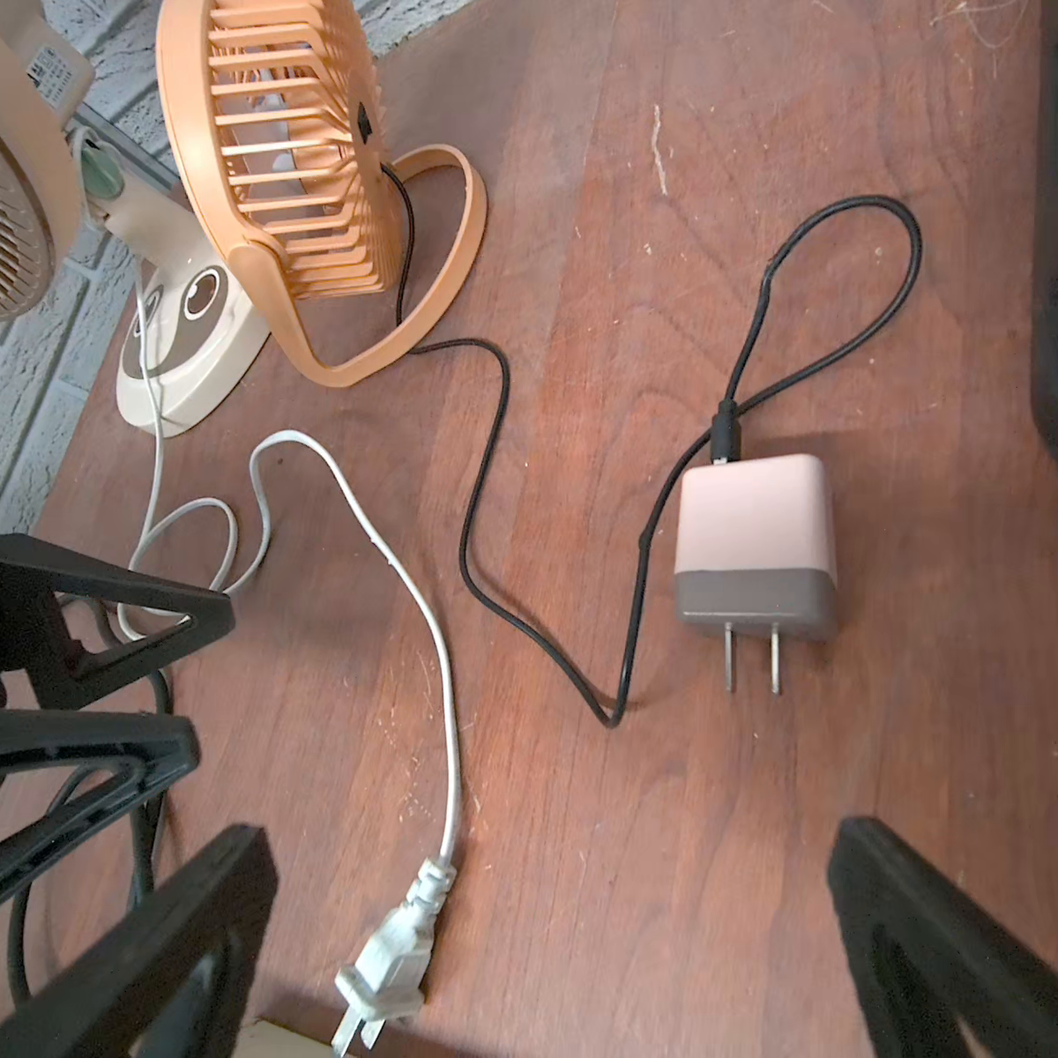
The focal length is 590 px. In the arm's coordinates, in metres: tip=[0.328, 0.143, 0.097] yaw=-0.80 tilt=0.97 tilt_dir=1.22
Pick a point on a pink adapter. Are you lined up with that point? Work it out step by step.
Pink adapter: at (755, 540)
Going straight down, the gripper lands at: (733, 824)
Error right in the image ≈ 0.020 m
Error up in the image ≈ 0.067 m
Image right, in the arm's axes = (cos(yaw), sin(yaw)) = (cos(-0.80), sin(-0.80)) = (0.697, -0.717)
Image up, in the arm's axes = (-sin(yaw), cos(yaw)) = (0.717, 0.697)
Move = error right × image right + error up × image up = 0.020 × (0.697, -0.717) + 0.067 × (0.717, 0.697) = (0.062, 0.032) m
Target = tip + move = (0.328, 0.143) + (0.062, 0.032) = (0.390, 0.175) m
Length of the move = √(0.062² + 0.032²) = 0.070 m
Lined up (within 0.02 m)? 0.070 ≥ 0.02, so no
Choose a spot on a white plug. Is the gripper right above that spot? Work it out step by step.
White plug: at (382, 971)
Going straight down, the gripper lands at: (733, 824)
Error right in the image ≈ -0.115 m
Error up in the image ≈ -0.043 m
Image right, in the arm's axes = (cos(yaw), sin(yaw)) = (cos(-0.80), sin(-0.80)) = (0.697, -0.717)
Image up, in the arm's axes = (-sin(yaw), cos(yaw)) = (0.717, 0.697)
Move = error right × image right + error up × image up = -0.115 × (0.697, -0.717) + (-0.043) × (0.717, 0.697) = (-0.111, 0.052) m
Target = tip + move = (0.328, 0.143) + (-0.111, 0.052) = (0.217, 0.195) m
Length of the move = √((-0.111)² + 0.052²) = 0.123 m
Lined up (within 0.02 m)? 0.123 ≥ 0.02, so no
